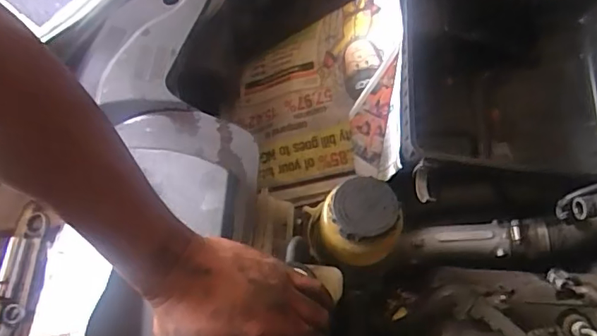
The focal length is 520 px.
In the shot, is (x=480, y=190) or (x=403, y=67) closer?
(x=403, y=67)

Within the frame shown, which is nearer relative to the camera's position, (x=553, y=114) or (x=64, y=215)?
(x=64, y=215)

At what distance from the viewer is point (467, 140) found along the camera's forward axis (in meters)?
0.73

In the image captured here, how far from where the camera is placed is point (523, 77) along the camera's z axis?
29.70 inches

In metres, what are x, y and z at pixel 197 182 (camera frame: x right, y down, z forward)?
(-0.099, 0.014, 0.509)

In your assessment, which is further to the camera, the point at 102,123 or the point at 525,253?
the point at 525,253

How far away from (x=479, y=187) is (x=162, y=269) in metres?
0.49

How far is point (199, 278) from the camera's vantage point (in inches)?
15.81

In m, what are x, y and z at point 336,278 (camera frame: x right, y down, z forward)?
(0.036, 0.106, 0.497)

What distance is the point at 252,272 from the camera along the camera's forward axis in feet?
1.37

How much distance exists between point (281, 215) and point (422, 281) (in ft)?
0.82

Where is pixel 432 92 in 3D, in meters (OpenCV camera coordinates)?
(0.204, -0.115, 0.790)

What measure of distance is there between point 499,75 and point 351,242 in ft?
1.37

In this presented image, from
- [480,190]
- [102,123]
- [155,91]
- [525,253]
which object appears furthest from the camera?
[480,190]

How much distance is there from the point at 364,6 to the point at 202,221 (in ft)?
1.37

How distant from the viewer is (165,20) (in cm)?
63.9

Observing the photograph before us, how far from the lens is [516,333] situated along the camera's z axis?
0.49 m

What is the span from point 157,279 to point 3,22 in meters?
0.20

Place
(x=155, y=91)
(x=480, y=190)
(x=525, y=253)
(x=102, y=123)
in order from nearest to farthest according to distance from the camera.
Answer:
(x=102, y=123) < (x=155, y=91) < (x=525, y=253) < (x=480, y=190)

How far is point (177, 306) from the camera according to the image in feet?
1.30

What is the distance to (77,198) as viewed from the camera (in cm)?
36.6

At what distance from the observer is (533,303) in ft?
1.93

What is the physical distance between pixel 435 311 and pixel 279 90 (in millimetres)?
402
